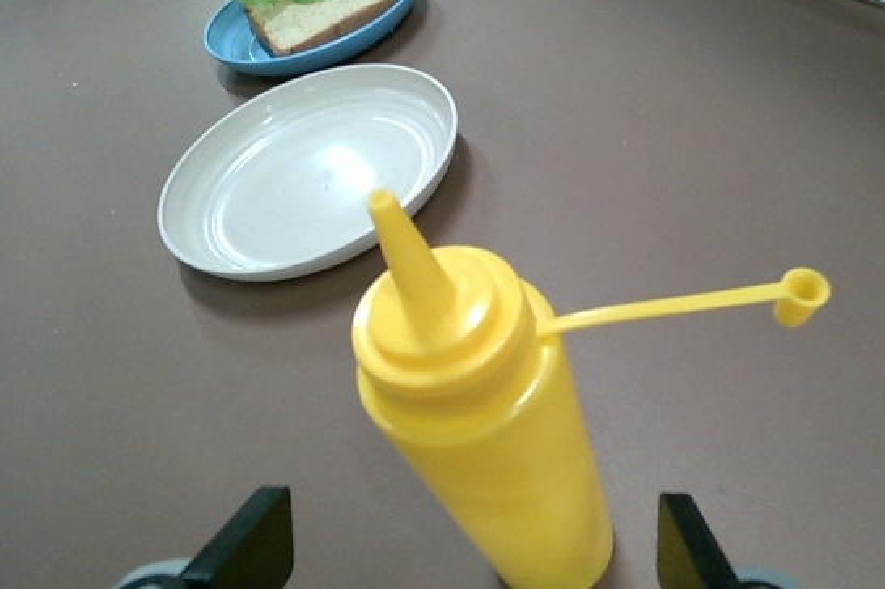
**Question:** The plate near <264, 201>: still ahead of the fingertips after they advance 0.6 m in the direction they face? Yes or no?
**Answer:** no

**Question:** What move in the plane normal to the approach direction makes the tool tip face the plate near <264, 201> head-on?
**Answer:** 0.154 m to the left, 0.081 m up

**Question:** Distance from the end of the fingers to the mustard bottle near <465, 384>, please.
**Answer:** approximately 0.060 m

